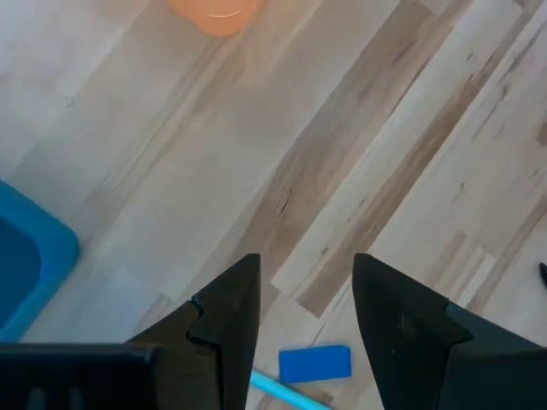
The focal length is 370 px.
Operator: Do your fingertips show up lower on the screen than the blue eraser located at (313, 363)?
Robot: No.
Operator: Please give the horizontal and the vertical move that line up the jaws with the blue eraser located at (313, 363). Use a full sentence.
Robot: For the TCP to aim directly at the blue eraser located at (313, 363), the required in-plane correction is 1.4 centimeters to the right and 13.7 centimeters down.
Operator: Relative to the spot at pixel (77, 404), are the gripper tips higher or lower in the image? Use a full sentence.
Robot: In the image, the gripper tips appear higher than the spot at pixel (77, 404).
